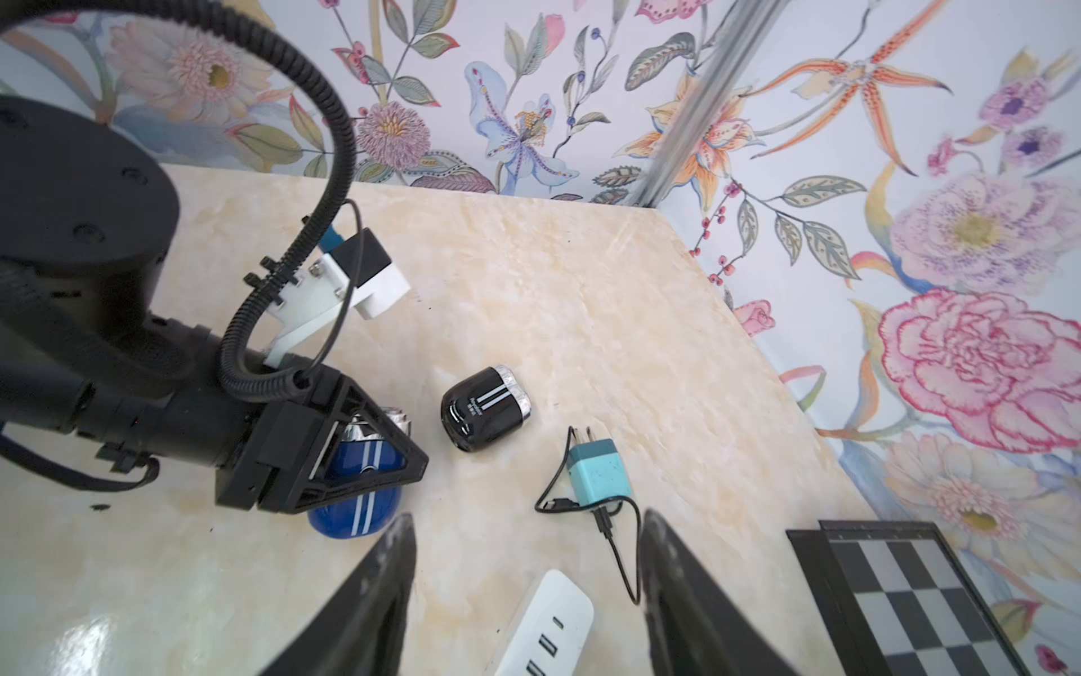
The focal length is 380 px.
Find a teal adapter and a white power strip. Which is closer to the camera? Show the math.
Teal adapter: at (594, 463), depth ≈ 31.3 cm
White power strip: at (553, 623), depth ≈ 24.3 cm
Depths: 24.3 < 31.3
Closer to the camera: white power strip
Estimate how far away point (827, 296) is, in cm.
47.5
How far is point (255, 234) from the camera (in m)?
0.366
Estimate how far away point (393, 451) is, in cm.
22.7
